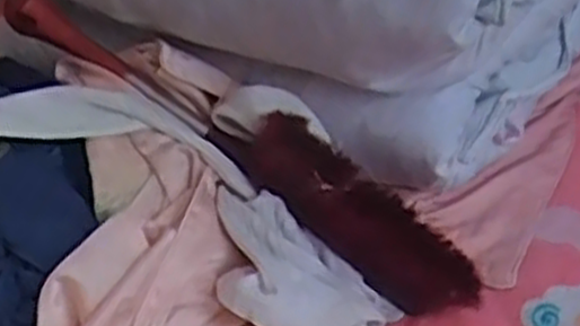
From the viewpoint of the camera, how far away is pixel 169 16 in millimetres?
801

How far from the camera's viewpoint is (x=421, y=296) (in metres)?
0.742

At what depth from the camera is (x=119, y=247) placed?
27.31 inches

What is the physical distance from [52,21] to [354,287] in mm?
366

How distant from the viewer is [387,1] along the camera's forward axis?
657 mm

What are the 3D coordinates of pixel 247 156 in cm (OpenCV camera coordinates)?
(-3.7, -0.6, 79.3)

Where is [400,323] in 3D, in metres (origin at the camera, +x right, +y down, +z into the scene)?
(0.093, 0.135, 0.754)

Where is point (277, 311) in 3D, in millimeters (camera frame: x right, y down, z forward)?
(-10, 113, 687)

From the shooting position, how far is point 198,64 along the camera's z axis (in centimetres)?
82.3

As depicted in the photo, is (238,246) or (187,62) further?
(187,62)

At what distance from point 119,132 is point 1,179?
100 millimetres

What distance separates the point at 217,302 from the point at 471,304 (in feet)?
0.679

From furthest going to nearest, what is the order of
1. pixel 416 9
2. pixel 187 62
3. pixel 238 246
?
1. pixel 187 62
2. pixel 238 246
3. pixel 416 9

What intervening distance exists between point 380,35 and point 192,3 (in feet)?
0.585

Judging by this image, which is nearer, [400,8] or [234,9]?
[400,8]

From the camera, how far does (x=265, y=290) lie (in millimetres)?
688

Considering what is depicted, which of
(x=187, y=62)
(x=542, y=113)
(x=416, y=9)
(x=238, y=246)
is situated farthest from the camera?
(x=542, y=113)

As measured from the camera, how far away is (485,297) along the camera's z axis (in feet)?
2.474

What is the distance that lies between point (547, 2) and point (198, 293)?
41.3cm

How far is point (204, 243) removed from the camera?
72.7cm

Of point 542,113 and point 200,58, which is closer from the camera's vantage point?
point 200,58

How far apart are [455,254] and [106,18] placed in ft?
1.281

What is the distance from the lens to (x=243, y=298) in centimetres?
68.4
